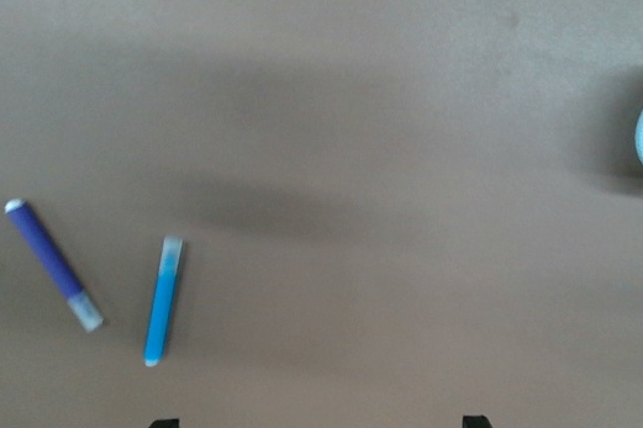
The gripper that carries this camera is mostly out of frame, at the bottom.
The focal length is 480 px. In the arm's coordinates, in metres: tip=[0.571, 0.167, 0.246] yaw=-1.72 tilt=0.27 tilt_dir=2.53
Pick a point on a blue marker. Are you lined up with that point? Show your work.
Blue marker: pixel (170, 252)
Spot straight below the gripper: (373, 219)
Gap right in the picture ≈ -0.177 m
Gap up in the picture ≈ -0.032 m
Picture right, in the arm's axes = (cos(yaw), sin(yaw)) = (cos(-1.72), sin(-1.72)) = (-0.149, -0.989)
Picture up, in the arm's axes = (-sin(yaw), cos(yaw)) = (0.989, -0.149)
Move = gap right × picture right + gap up × picture up = -0.177 × (-0.149, -0.989) + (-0.032) × (0.989, -0.149) = (-0.005, 0.180) m
Goal = tip + move = (0.571, 0.167) + (-0.005, 0.180) = (0.566, 0.347) m
Length of the move = √((-0.005)² + 0.180²) = 0.180 m
Lined up (within 0.02 m)? 0.180 ≥ 0.02, so no
